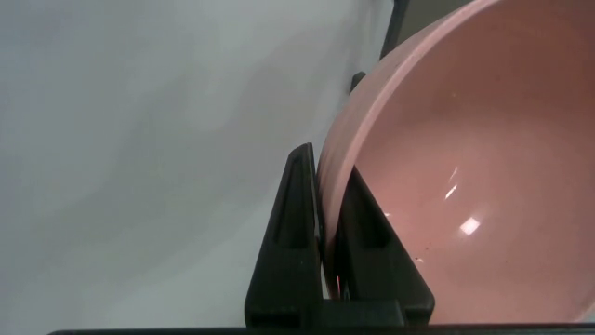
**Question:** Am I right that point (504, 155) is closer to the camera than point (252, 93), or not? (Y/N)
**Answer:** Y.

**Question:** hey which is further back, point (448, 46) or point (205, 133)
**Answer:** Point (205, 133).

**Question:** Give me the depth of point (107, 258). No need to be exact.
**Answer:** 196 mm.

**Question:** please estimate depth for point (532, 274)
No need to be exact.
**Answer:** 146 mm.

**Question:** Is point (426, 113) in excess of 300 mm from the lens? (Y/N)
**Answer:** N.

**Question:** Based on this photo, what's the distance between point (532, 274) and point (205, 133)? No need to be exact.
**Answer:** 187 mm.

